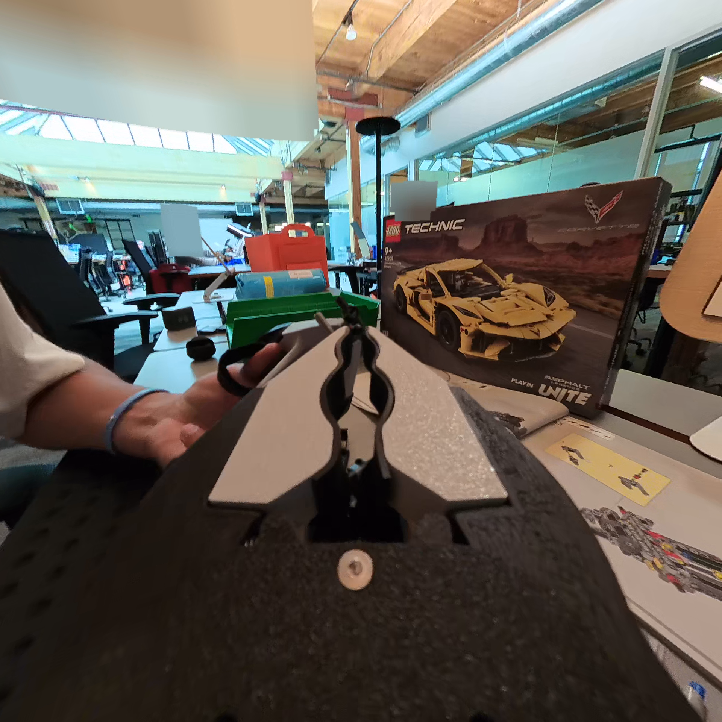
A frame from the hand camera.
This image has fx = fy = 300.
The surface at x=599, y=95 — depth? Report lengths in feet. Roughly 10.9 ft.
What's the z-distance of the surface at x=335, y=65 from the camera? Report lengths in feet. Roughly 14.1 ft.
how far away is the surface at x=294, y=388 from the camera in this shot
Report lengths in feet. Roughly 0.3 ft.
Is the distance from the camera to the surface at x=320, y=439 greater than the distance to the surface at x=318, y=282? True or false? False.
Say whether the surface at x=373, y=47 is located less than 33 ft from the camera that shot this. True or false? True.
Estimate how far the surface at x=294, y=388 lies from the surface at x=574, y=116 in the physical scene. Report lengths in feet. Roughly 18.2 ft.
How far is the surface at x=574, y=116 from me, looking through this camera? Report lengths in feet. Roughly 12.5 ft.
